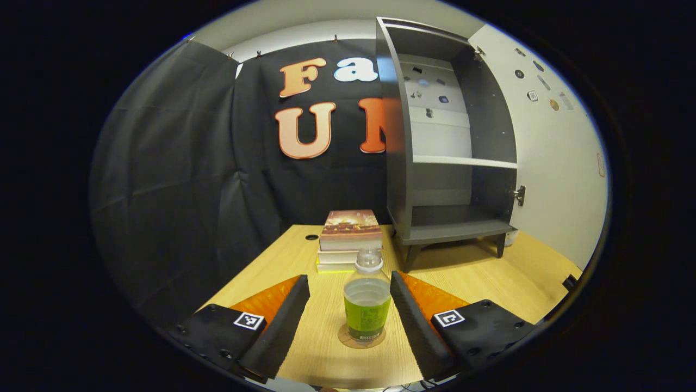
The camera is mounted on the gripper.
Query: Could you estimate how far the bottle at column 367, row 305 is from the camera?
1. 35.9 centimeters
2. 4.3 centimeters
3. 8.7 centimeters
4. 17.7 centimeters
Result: 4
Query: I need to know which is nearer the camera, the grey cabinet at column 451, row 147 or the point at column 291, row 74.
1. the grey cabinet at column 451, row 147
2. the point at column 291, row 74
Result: 1
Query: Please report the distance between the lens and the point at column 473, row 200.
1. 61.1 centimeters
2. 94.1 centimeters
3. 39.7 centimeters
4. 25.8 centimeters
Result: 1
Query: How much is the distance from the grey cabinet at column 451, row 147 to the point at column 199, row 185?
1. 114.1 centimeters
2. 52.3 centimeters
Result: 1
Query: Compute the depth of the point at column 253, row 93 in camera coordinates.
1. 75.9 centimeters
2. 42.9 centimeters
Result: 1
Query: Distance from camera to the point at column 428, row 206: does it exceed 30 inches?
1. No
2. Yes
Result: 1
